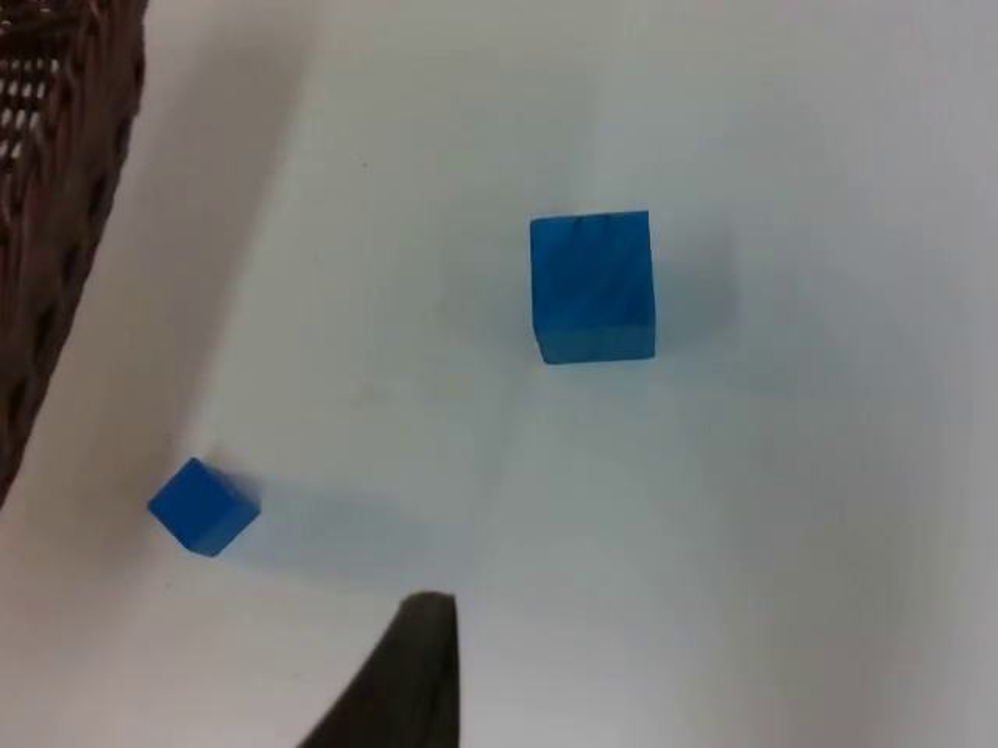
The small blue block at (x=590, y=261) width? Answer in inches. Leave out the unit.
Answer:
1.9
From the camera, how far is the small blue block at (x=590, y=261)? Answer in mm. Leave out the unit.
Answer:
386
